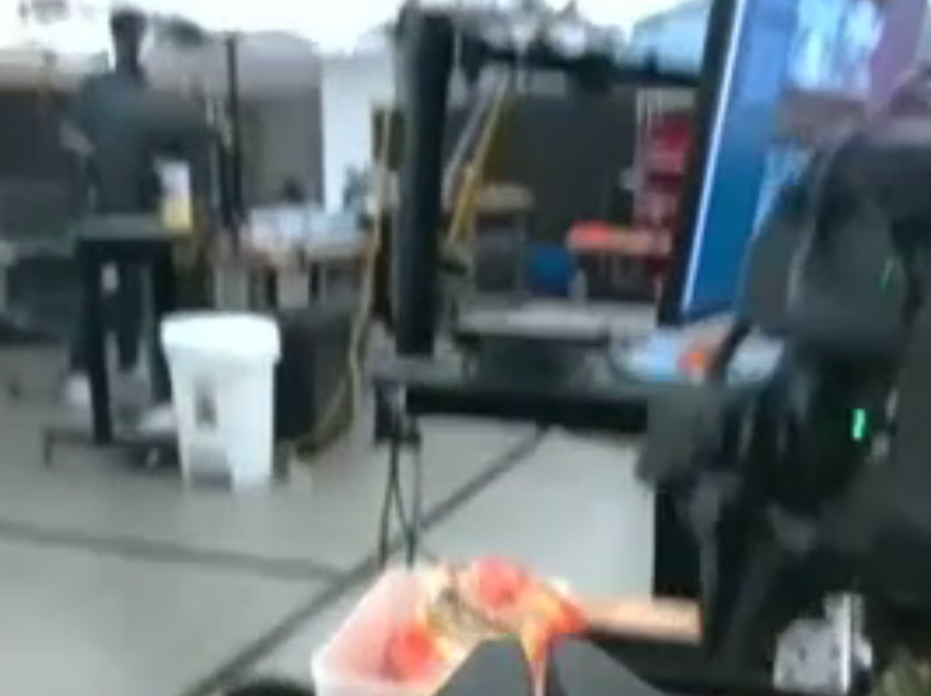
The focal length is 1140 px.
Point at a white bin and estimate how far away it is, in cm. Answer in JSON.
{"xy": [225, 344], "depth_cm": 405.4}
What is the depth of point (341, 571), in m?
3.481
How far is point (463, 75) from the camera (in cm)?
129.6
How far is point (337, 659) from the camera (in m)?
0.689
